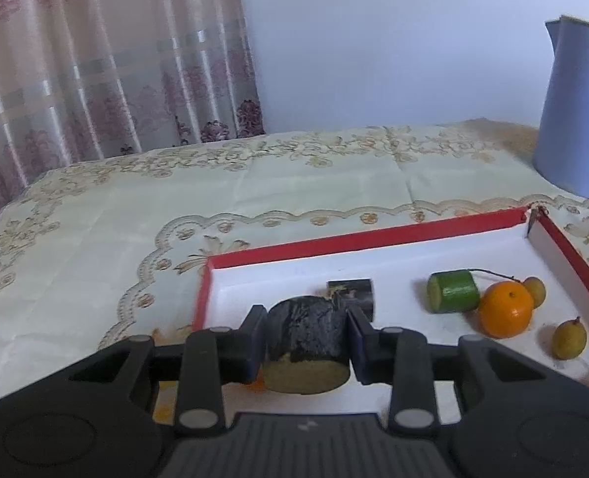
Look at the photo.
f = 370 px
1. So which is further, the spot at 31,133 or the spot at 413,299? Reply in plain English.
The spot at 31,133.
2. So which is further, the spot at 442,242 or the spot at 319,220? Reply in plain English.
The spot at 319,220.
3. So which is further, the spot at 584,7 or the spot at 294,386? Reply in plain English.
The spot at 584,7.
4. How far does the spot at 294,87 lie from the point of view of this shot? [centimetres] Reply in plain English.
Close to 118.1 cm.
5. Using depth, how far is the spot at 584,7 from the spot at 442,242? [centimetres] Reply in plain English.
roughly 102.3 cm
